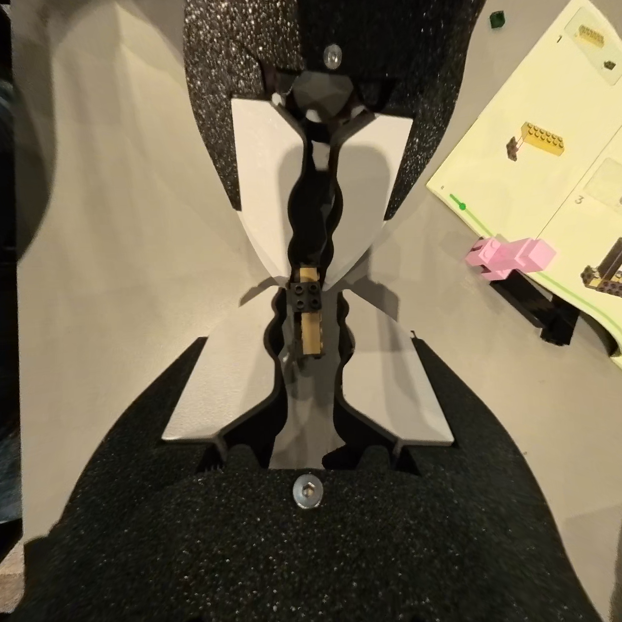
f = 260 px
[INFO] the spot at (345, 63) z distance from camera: 84 mm.
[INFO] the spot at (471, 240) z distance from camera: 179 mm.
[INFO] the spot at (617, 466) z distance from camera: 200 mm.
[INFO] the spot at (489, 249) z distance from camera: 166 mm.
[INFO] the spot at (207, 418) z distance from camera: 66 mm.
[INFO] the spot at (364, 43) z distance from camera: 81 mm.
